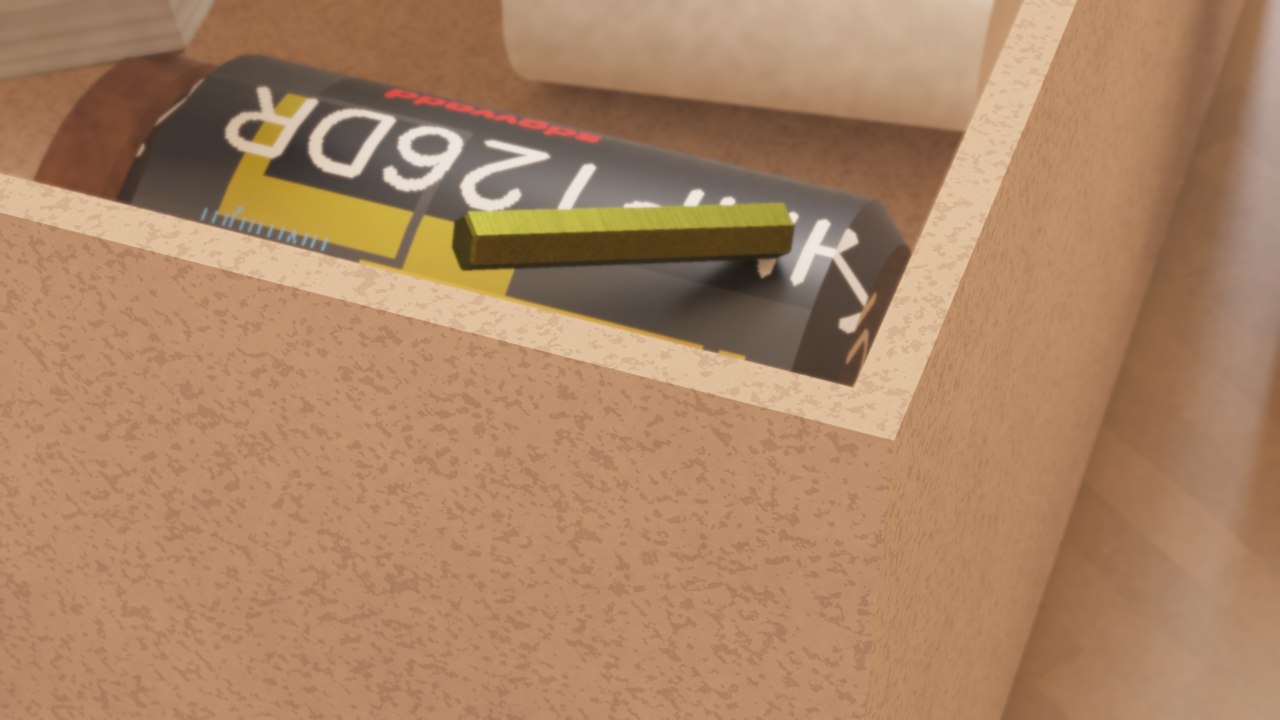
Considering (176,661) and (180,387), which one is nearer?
(180,387)

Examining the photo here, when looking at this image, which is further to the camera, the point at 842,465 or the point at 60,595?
the point at 60,595

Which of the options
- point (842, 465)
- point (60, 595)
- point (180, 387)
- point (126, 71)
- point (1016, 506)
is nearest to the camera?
point (842, 465)

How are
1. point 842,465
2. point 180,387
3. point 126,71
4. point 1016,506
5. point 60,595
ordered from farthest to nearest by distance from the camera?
1. point 126,71
2. point 1016,506
3. point 60,595
4. point 180,387
5. point 842,465

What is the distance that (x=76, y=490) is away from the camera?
1.069 ft

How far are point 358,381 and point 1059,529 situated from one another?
0.728 feet

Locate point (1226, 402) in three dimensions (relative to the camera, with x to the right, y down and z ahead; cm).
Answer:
(11.1, 0.8, 53.0)

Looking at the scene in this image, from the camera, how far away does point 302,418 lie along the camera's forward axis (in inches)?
11.96

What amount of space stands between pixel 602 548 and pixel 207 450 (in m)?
0.047

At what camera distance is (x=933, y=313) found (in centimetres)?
28.9

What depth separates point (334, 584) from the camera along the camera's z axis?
32.1 cm

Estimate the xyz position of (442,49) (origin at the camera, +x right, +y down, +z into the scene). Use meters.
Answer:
(-0.042, -0.066, 0.600)

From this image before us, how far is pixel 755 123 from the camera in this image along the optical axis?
22.94 inches

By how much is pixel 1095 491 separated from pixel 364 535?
0.752 feet

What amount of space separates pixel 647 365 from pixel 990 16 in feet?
0.879

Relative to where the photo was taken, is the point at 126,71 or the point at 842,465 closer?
the point at 842,465

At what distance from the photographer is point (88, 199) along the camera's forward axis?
30.1 cm

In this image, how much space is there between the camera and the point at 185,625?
0.336 m

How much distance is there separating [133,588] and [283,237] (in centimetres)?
11.3

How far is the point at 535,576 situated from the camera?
308 mm

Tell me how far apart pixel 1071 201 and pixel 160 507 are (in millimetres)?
132

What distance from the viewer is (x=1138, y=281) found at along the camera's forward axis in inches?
20.73

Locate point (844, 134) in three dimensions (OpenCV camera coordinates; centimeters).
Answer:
(4.2, -4.7, 58.0)
